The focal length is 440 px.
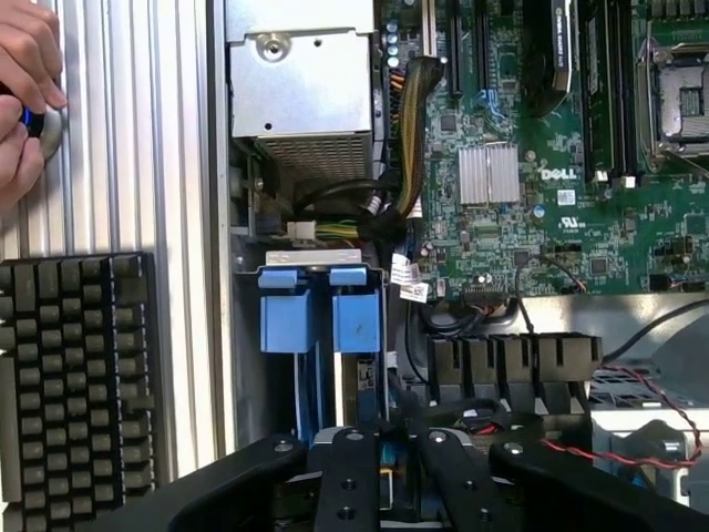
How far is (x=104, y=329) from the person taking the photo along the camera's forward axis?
1.111 ft

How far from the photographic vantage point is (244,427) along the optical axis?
0.21 metres

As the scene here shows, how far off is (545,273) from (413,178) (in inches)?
5.65

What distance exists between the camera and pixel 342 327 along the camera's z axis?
0.20 meters

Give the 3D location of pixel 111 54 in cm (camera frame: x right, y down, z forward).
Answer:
(-21.1, -18.8, 37.6)

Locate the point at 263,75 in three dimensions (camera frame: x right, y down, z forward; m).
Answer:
(-0.041, -0.088, 0.195)

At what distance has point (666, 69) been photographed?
328 mm

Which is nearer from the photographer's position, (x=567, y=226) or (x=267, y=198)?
(x=267, y=198)

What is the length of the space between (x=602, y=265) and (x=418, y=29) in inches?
9.06

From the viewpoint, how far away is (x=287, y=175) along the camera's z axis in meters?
0.26

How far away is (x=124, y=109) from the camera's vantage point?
0.38m

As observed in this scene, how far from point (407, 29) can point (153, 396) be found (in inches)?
13.90

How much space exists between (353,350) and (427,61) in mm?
179

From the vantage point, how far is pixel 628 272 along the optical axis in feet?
1.08

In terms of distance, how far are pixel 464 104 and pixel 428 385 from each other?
0.21 meters

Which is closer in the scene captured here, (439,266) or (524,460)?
(524,460)

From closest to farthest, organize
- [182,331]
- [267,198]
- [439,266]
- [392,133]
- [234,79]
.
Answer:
[234,79] → [267,198] → [392,133] → [439,266] → [182,331]

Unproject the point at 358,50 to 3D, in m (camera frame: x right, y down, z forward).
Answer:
(0.002, -0.098, 0.193)

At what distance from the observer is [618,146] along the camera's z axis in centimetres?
31.7

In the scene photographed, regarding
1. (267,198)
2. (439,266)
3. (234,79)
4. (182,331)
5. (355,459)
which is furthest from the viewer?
(182,331)

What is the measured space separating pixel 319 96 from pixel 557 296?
0.24m

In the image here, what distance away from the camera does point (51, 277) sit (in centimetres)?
33.8

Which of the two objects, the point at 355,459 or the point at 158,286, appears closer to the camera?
the point at 355,459
